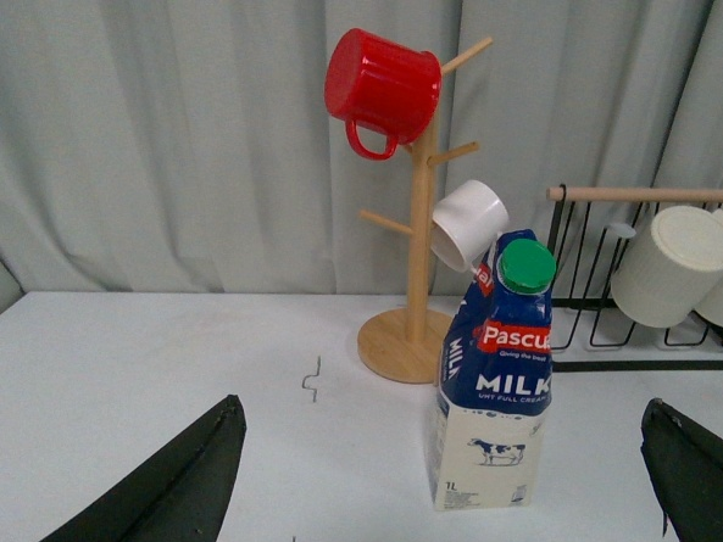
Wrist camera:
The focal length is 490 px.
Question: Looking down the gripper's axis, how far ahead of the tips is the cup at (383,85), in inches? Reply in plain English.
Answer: The gripper's remaining advance to be level with the cup at (383,85) is 12.0 in.

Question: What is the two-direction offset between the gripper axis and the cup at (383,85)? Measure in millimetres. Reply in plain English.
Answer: To center the cup at (383,85) on the tool axis, the gripper moves 13 mm to the left and 28 mm up.

